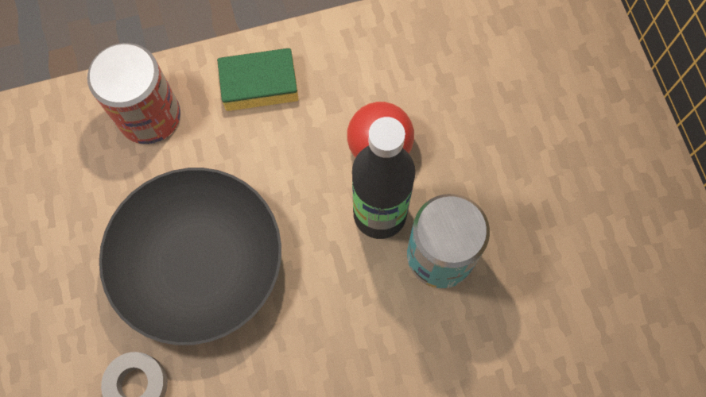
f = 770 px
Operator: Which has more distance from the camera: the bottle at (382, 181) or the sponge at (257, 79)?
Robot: In terms of distance to the camera, between the sponge at (257, 79) and the bottle at (382, 181) the larger belongs to the sponge.
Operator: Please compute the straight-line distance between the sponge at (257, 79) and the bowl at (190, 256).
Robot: The distance from the sponge at (257, 79) to the bowl at (190, 256) is 21.3 cm.
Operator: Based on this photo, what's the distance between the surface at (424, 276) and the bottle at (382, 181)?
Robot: distance from the surface at (424, 276) to the bottle at (382, 181) is roughly 15.2 cm
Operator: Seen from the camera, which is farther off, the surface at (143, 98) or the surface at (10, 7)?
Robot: As for the surface at (143, 98) and the surface at (10, 7), the farther away is the surface at (10, 7).
